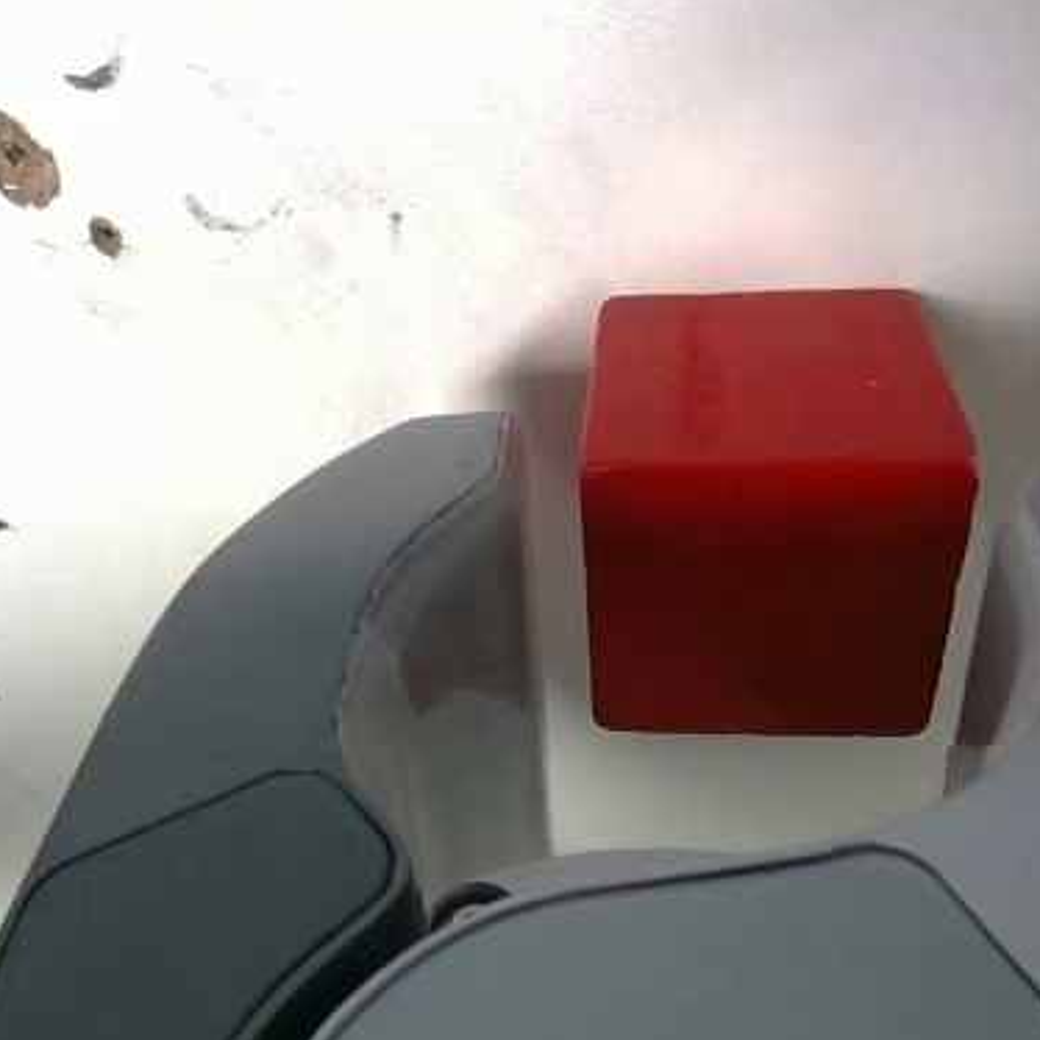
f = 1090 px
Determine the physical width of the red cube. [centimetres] Maybe 3.9 centimetres.
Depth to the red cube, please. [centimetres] Maybe 11.1 centimetres.
